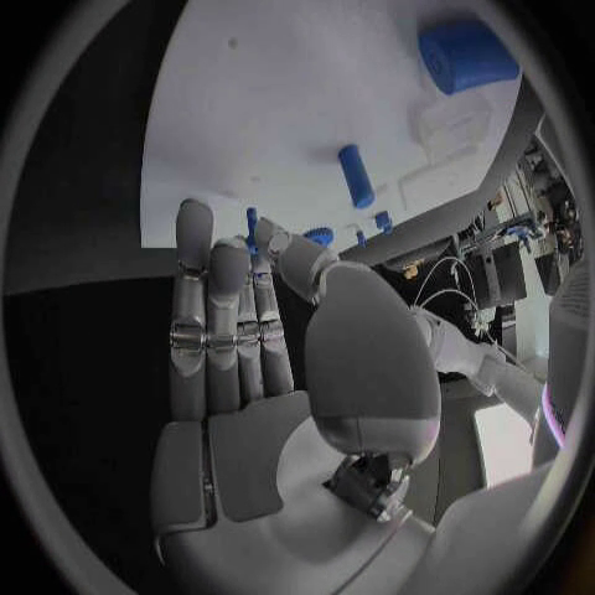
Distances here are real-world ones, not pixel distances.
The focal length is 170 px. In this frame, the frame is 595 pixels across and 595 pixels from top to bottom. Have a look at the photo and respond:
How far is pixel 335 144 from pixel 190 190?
11.4 centimetres

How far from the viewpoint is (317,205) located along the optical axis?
0.602 feet

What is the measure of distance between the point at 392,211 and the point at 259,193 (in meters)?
0.215

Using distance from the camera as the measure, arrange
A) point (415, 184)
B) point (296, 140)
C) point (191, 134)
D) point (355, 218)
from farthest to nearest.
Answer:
point (355, 218) > point (415, 184) > point (296, 140) > point (191, 134)

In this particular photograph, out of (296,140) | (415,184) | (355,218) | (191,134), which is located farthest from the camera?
(355,218)

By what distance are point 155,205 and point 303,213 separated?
0.517 ft

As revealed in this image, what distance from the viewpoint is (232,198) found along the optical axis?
0.133m

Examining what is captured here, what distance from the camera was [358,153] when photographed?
0.107 meters

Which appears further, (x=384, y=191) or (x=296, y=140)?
(x=384, y=191)

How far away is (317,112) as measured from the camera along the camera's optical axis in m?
0.077

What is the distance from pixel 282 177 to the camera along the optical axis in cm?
12.7

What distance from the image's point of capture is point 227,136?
7.8 centimetres

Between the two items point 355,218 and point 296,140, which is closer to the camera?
point 296,140

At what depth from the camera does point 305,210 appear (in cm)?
18.8

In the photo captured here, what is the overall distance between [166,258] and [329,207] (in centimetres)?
24.2

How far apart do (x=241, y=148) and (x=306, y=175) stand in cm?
6.3

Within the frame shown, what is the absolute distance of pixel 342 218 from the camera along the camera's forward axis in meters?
0.231

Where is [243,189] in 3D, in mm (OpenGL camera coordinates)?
(-41, 73, -127)

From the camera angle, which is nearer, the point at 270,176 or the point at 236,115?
the point at 236,115

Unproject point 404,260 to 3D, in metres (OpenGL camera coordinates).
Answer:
(1.034, 0.265, -1.319)

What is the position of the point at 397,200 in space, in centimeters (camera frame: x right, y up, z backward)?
(15.3, 11.3, -20.0)

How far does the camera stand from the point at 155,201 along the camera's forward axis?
9.8 cm

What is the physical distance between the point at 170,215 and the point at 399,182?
0.824 ft
